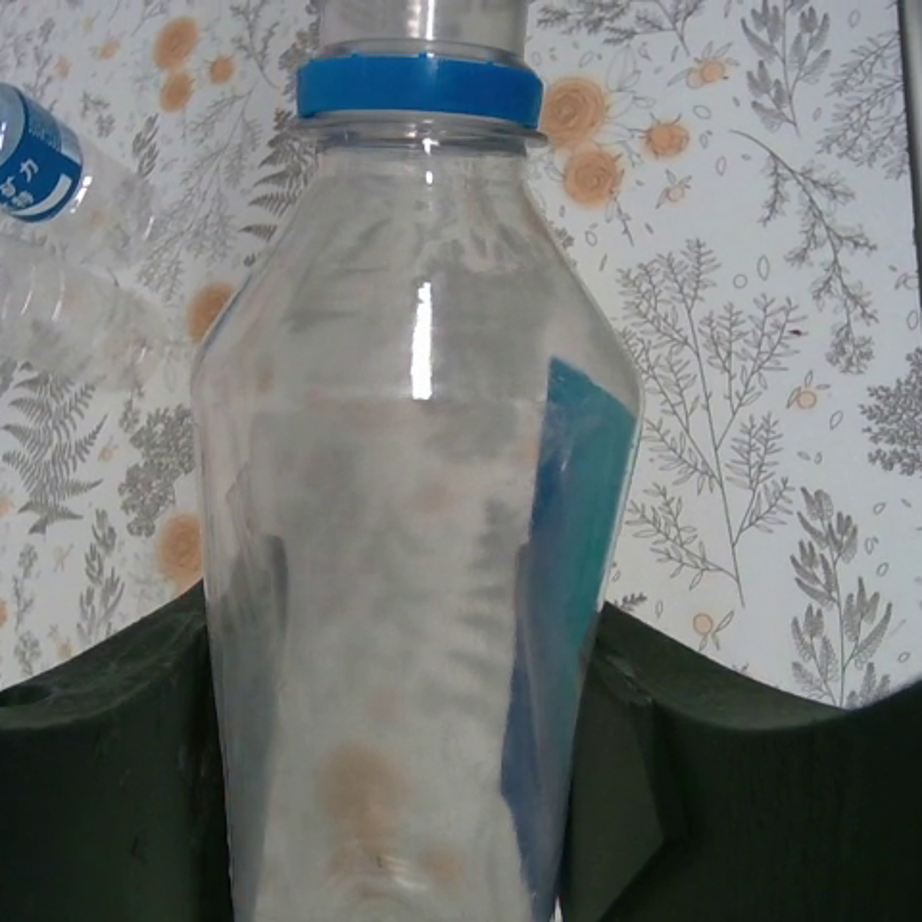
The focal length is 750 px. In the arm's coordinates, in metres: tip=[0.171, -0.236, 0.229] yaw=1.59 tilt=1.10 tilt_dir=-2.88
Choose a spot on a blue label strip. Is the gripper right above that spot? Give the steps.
Blue label strip: at (567, 615)
Spot straight below the gripper: (613, 580)
Gap right in the picture ~ 0.045 m, after correcting for the viewing angle (in raw pixels, the point is left of the landing spot)
Gap up in the picture ~ -0.010 m
Picture right, in the arm's axes = (cos(yaw), sin(yaw)) = (cos(1.59), sin(1.59)) = (-0.019, 1.000)
Picture up, in the arm's axes = (-sin(yaw), cos(yaw)) = (-1.000, -0.019)
Move = gap right * picture right + gap up * picture up = 0.045 * (-0.019, 1.000) + (-0.010) * (-1.000, -0.019) = (0.009, 0.045) m
Target = tip + move = (0.171, -0.236) + (0.009, 0.045) = (0.180, -0.191) m
Length of the move = sqrt(0.009**2 + 0.045**2) = 0.046 m
Lined up (within 0.02 m)? 0.046 >= 0.02, so no
